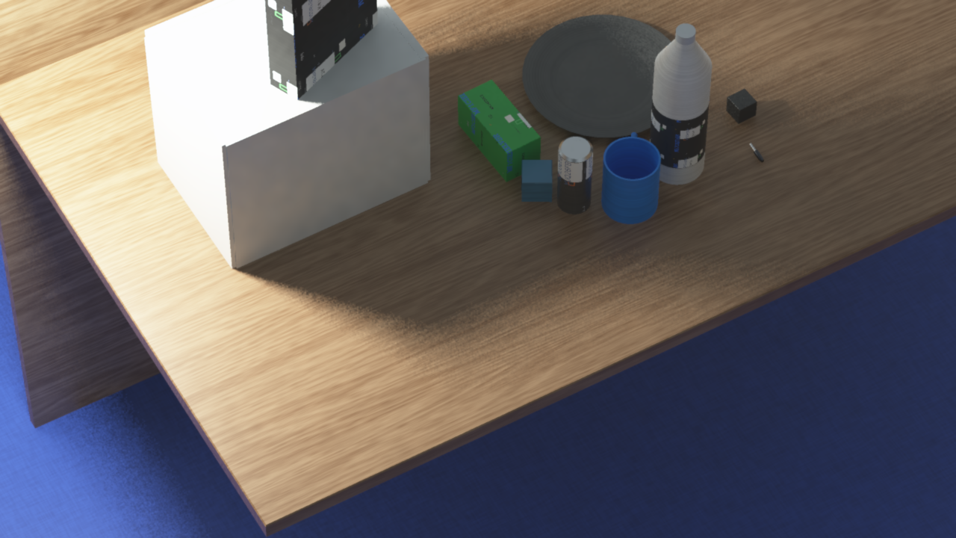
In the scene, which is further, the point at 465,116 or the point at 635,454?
the point at 635,454

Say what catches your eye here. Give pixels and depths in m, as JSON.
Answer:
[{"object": "block", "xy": [741, 106], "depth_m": 5.559}, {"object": "bottle", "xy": [681, 107], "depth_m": 5.357}]

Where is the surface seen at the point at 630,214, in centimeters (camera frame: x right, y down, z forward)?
(23.7, -8.5, 543.4)

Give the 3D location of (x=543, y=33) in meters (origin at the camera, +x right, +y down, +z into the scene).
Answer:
(0.106, -0.381, 5.680)

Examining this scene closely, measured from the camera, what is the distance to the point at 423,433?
520.4cm

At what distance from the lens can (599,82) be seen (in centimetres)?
563.0

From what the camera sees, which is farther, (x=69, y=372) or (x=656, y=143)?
(x=69, y=372)

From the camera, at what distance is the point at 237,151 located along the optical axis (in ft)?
17.03

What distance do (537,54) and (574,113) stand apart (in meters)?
0.14

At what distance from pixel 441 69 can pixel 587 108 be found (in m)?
0.25

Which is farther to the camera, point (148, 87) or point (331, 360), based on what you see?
point (148, 87)

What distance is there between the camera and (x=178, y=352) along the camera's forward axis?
529.7 cm

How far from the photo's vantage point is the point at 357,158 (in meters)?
5.36

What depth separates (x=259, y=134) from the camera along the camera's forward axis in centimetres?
519.1

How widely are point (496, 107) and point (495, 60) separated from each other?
178mm

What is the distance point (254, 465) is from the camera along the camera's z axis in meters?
5.17

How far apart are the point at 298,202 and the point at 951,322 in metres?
1.63

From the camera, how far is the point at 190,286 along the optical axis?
17.635 feet
